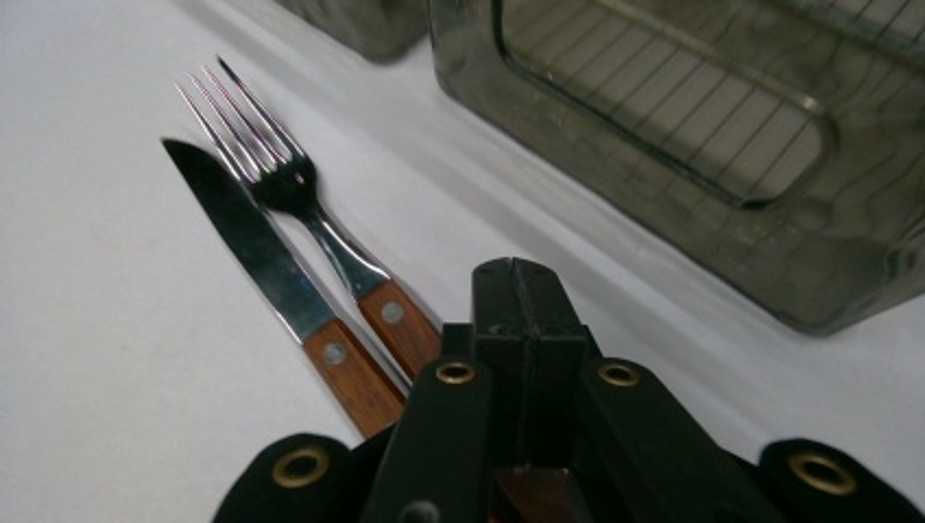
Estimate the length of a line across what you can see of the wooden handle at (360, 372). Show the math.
Physical size ≈ 1.3 cm
Edges: (334, 391), (375, 362)
Apparent size = √((375 - 334)² + (391 - 362)²) = 50 px
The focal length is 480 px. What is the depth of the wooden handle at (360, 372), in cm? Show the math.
Distance = focal length · physical size / apparent size = 480 · 1.3 / 50 = 12.5 cm
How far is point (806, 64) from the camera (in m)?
0.080
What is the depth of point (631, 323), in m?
0.133
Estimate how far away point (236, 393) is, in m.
0.131
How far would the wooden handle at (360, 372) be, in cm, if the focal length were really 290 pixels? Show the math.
Distance = focal length · physical size / apparent size = 290 · 1.3 / 50 = 7.5 cm
